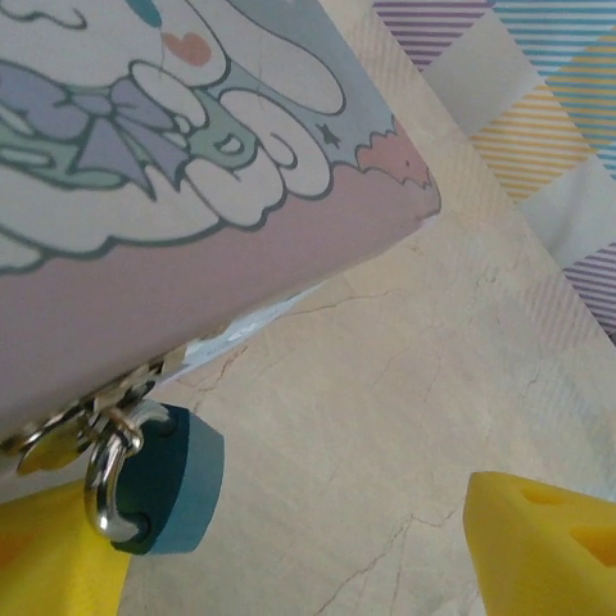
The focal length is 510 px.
Prompt: Which way — left or right — should the gripper slide to avoid the light-blue cartoon box at (86,193)?
Response: Right.

Prompt: If the gripper picked up the padlock at (154,481), would it bring it closer to the camera or farther from the camera to place it at the light-blue cartoon box at (86,193)?
Response: Closer.

Prompt: Up or down: where is the padlock at (154,481) in the image relative to the light-blue cartoon box at (86,193)?
Response: Down.

Prompt: Would you say the padlock at (154,481) is to the left of my fingertips?
Response: Yes.

